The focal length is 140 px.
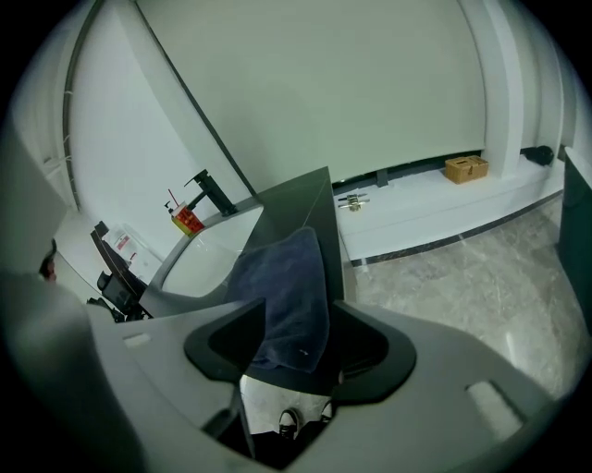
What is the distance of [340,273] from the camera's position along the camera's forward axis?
0.408 feet

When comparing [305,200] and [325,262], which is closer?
[325,262]

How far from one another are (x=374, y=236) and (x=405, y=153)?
0.47 metres

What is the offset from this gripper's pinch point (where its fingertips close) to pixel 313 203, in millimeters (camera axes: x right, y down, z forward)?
(33, -113, 161)

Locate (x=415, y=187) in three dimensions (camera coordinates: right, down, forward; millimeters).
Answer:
(612, -246, 589)

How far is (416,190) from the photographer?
576 mm

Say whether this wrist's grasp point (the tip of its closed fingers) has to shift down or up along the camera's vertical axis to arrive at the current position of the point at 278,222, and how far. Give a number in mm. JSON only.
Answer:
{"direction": "up", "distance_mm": 73}

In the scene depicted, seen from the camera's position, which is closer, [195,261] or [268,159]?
[195,261]

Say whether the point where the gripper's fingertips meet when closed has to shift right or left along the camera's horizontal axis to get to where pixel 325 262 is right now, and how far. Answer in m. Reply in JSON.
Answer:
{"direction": "right", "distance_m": 0.032}

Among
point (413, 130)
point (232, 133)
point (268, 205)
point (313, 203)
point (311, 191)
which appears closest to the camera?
point (313, 203)

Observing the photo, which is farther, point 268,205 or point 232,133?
point 232,133

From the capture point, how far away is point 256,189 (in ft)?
2.72

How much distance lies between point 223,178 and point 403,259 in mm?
1167

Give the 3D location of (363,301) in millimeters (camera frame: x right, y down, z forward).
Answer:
(379, 400, 734)

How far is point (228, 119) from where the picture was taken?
0.53 metres

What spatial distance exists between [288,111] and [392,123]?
47.8 cm

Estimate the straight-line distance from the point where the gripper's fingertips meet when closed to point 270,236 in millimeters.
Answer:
135

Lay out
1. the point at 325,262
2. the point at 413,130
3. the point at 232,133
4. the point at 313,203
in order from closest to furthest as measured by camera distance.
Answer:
the point at 325,262 → the point at 313,203 → the point at 413,130 → the point at 232,133

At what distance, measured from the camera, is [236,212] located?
45.0 cm

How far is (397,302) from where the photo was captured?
641mm

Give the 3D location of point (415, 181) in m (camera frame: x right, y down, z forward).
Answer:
(0.645, -0.295, 0.614)

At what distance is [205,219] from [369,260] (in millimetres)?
973

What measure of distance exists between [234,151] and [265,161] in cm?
19.1

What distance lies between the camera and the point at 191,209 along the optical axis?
0.36 meters

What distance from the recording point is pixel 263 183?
0.79 m

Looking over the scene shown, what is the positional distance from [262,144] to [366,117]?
1.690 ft

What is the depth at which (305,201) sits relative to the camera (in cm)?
28.6
